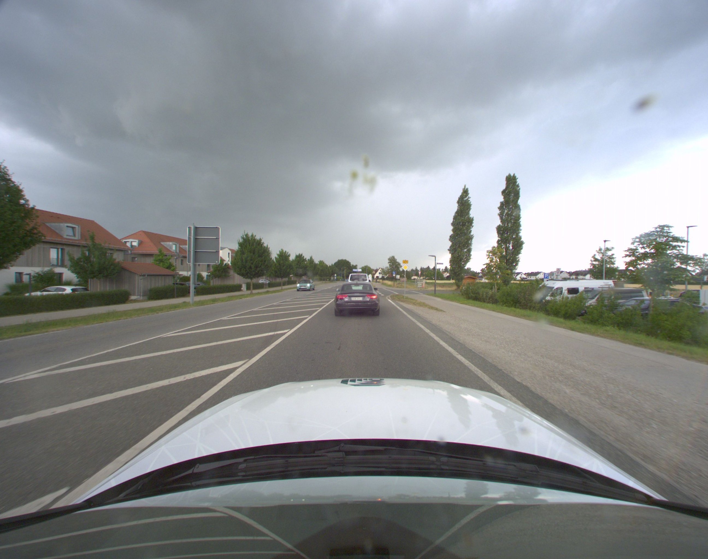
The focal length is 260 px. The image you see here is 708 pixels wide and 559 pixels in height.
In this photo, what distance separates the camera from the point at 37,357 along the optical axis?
537 centimetres

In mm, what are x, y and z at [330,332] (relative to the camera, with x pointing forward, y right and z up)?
(7460, -812, -1522)

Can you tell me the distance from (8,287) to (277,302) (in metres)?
31.2

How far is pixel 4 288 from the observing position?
26.2 metres

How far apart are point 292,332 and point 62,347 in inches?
207

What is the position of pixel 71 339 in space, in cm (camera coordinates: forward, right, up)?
(690, -748, -159)

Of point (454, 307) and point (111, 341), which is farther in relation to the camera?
point (454, 307)

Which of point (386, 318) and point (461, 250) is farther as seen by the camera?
point (461, 250)

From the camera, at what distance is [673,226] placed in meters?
11.0

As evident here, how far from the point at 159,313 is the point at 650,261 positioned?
22217mm

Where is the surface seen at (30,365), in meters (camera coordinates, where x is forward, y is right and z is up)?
(4.87, -6.05, -1.58)

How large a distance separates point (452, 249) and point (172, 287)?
35.7m

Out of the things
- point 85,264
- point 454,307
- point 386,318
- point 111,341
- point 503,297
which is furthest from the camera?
point 85,264

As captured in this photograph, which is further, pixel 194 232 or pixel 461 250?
pixel 461 250

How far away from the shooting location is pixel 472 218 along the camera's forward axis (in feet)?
126

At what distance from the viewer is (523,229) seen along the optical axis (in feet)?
124

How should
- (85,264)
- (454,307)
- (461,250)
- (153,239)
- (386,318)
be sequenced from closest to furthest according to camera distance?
1. (386,318)
2. (454,307)
3. (85,264)
4. (461,250)
5. (153,239)

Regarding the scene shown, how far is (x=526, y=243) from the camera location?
38.6 meters

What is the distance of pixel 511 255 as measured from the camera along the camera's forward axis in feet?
125

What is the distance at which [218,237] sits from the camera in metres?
20.2

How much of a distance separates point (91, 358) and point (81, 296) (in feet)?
63.3

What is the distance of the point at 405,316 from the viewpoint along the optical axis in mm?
10365

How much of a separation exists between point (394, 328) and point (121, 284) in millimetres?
29505
